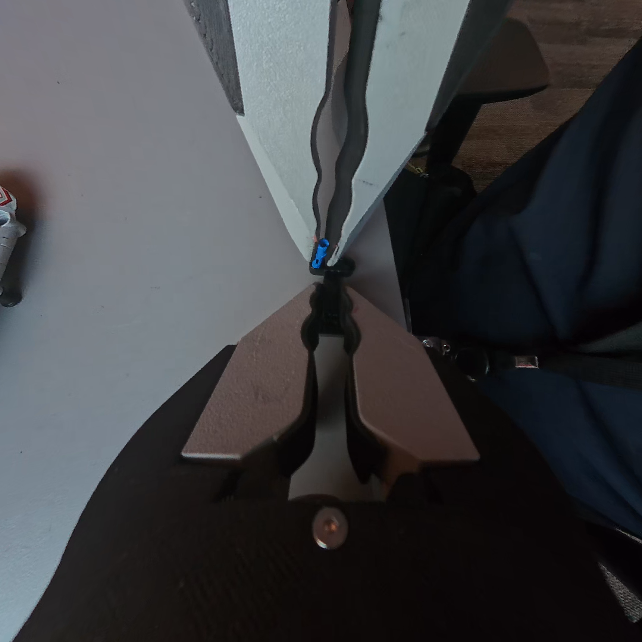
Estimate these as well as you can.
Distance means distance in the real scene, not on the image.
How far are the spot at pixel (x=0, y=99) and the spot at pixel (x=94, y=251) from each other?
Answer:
10.5 centimetres
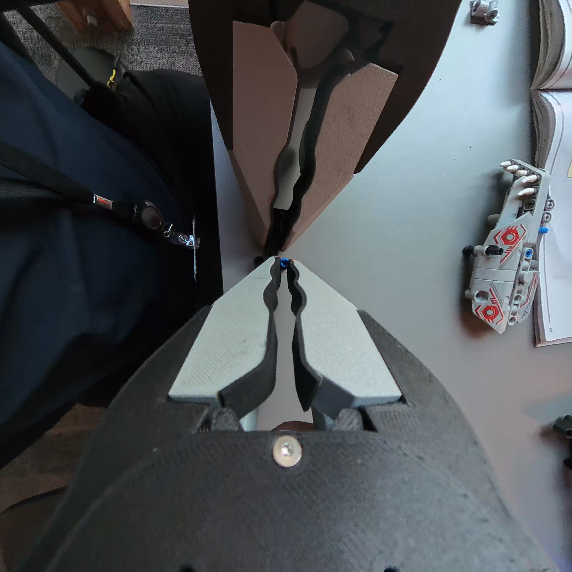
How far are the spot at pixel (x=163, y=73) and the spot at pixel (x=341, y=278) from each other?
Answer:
37.3 centimetres
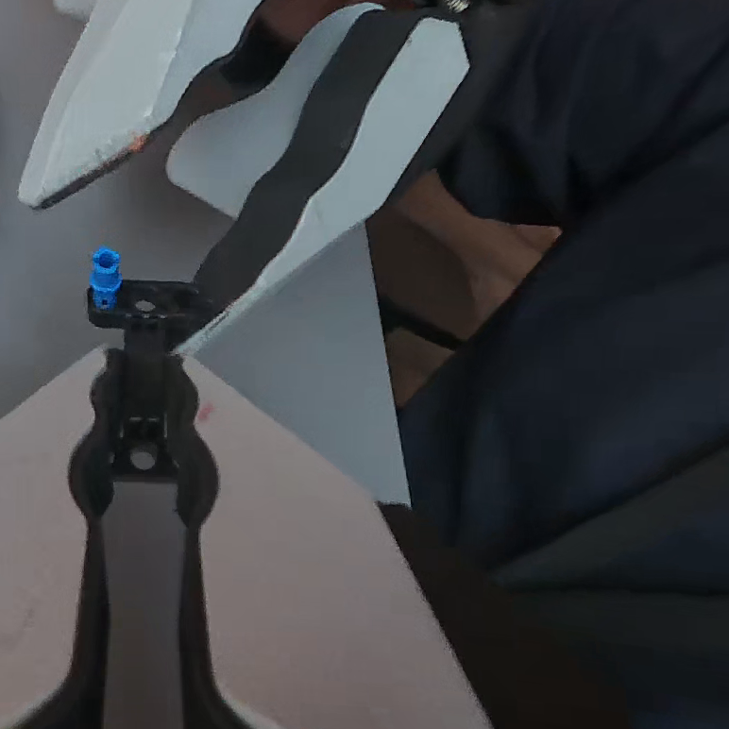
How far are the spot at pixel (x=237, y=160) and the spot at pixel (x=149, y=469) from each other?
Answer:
8.8 centimetres
